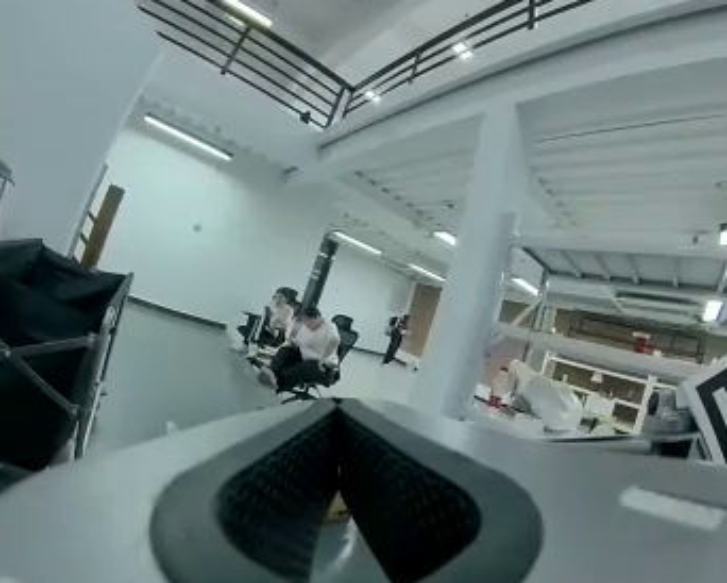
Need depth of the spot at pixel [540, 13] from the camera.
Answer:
about 1.689 metres
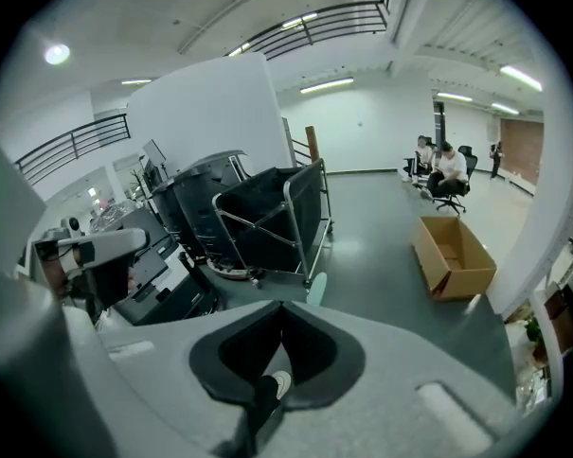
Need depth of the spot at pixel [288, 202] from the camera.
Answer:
about 0.592 metres
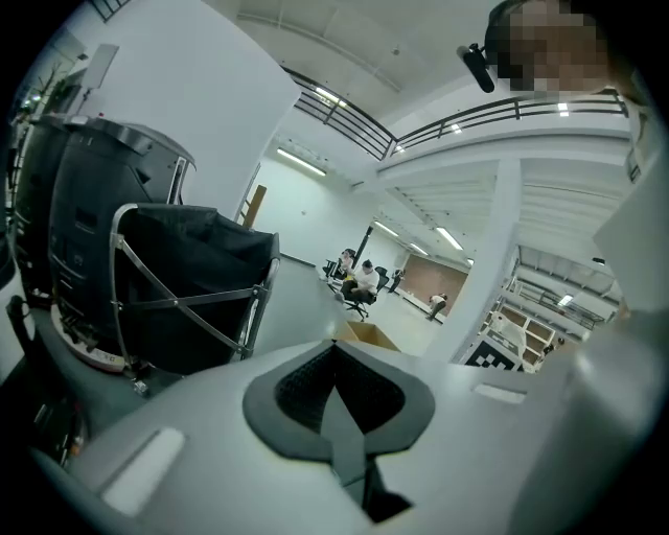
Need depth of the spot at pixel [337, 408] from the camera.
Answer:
about 0.793 metres
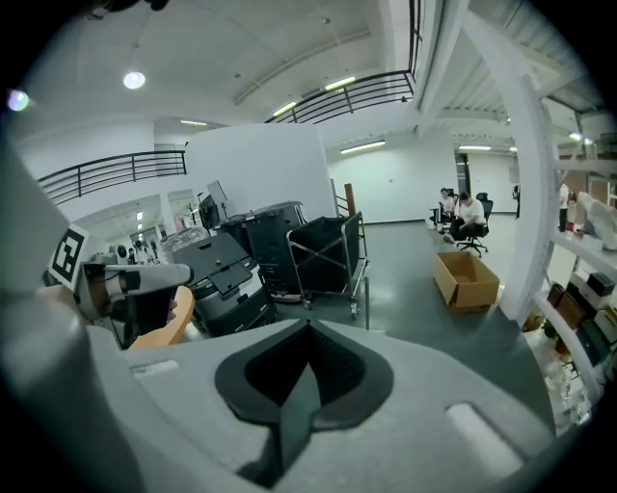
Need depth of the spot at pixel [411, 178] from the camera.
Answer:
about 3.266 metres
